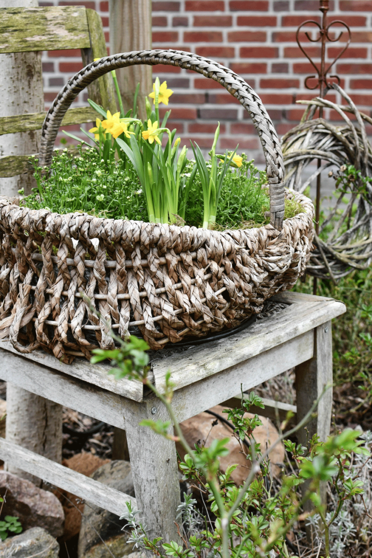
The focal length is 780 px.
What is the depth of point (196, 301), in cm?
109.6
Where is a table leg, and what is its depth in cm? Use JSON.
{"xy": [310, 392], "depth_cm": 142.8}
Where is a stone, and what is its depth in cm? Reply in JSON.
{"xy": [234, 446], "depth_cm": 157.5}
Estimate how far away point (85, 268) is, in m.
1.100
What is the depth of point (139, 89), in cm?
164.6
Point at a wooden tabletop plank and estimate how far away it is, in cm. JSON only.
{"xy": [246, 341], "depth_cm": 121.3}
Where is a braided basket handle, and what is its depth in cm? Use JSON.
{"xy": [196, 67], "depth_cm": 115.1}
